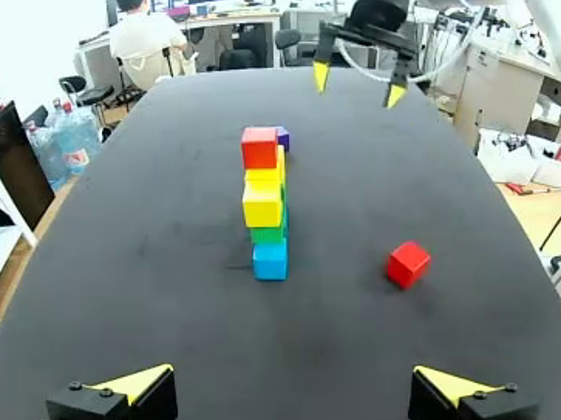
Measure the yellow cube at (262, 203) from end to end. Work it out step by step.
True size ≈ 4.0 cm
Edges: (262, 181), (262, 226)
Apparent size = 226 - 181 = 45 px
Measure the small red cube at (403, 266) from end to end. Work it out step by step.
True size ≈ 4.6 cm
Edges: (390, 280), (422, 248)
Apparent size = √((422 - 390)² + (280 - 248)²) = 45 px
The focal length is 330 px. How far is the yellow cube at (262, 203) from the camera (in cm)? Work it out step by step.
Distance = focal length × true size / apparent size = 330 × 4.0 / 45 = 29.3 cm
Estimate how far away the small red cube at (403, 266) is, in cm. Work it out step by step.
Distance = focal length × true size / apparent size = 330 × 4.6 / 45 = 33.7 cm
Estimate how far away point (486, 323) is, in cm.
28.7
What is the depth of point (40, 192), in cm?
153.3
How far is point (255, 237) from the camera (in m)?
0.303
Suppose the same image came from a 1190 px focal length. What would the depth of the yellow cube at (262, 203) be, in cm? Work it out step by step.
Distance = focal length × true size / apparent size = 1190 × 4.0 / 45 = 105.8 cm
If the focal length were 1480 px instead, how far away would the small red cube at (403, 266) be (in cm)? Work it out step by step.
Distance = focal length × true size / apparent size = 1480 × 4.6 / 45 = 151.3 cm
